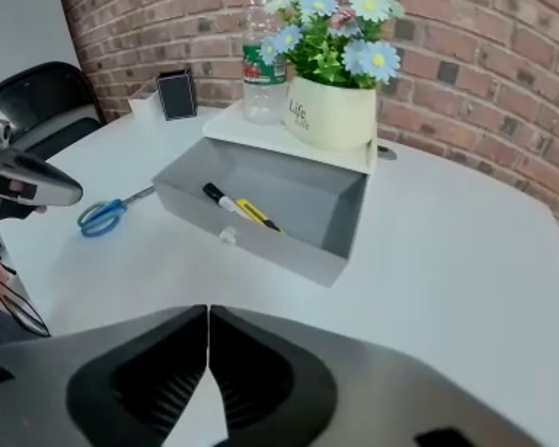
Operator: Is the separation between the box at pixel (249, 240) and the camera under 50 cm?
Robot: Yes.
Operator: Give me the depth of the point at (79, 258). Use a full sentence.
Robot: From the viewpoint of this photo, the point at (79, 258) is 20.7 cm away.
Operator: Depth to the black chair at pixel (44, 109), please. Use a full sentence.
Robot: Seen from the camera, the black chair at pixel (44, 109) lies at a depth of 38.7 cm.
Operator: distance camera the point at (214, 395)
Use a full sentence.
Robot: The camera is separated from the point at (214, 395) by 15.5 cm.
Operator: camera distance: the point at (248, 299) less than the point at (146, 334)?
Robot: No.
